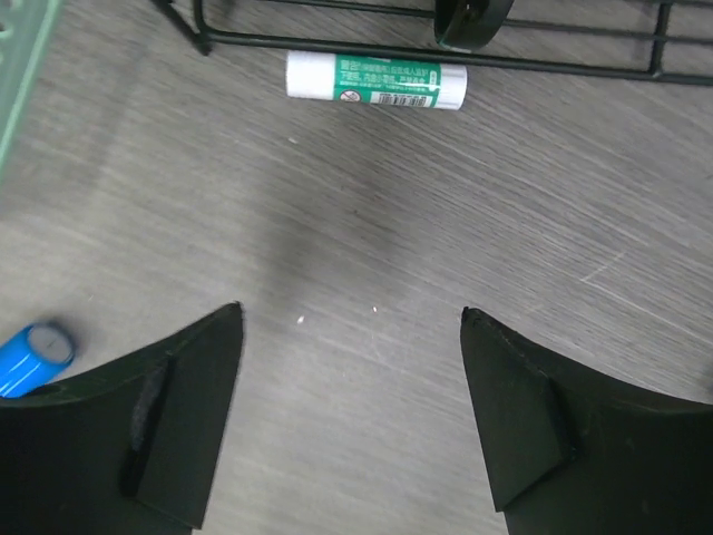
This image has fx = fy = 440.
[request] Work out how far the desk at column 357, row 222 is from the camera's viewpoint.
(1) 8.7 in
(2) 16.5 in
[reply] (1) 8.7 in
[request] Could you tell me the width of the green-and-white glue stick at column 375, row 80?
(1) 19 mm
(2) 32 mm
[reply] (1) 19 mm
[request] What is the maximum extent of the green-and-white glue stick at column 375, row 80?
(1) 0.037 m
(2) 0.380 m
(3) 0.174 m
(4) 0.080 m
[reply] (4) 0.080 m
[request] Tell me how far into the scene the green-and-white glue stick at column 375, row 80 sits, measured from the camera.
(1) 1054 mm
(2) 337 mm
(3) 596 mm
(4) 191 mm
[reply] (4) 191 mm
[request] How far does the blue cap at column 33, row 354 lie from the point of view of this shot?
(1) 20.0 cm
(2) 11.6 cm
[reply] (1) 20.0 cm
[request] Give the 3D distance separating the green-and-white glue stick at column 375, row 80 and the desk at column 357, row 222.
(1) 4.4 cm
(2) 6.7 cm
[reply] (2) 6.7 cm
